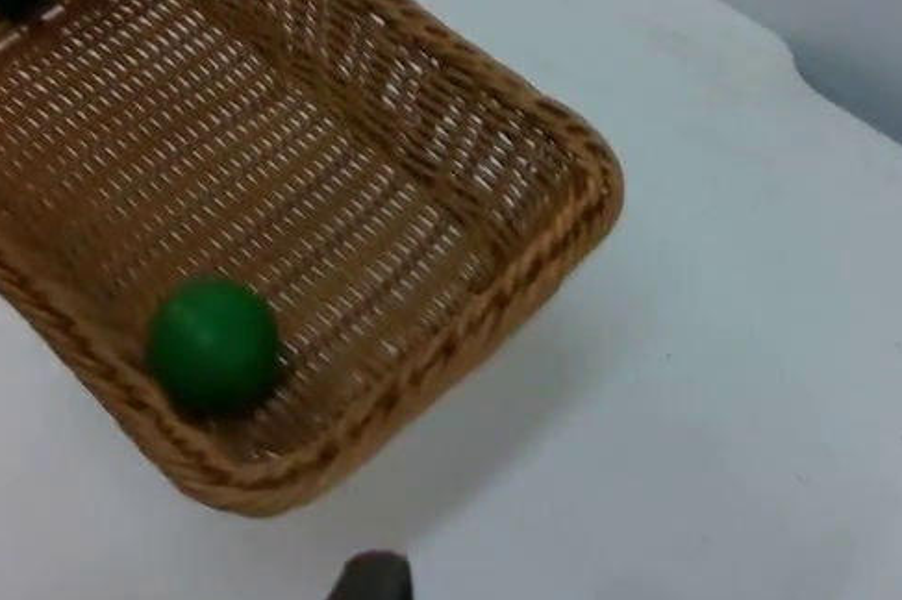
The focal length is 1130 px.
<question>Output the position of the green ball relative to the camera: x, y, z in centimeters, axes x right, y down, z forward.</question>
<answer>[-9.7, 1.3, 44.5]</answer>
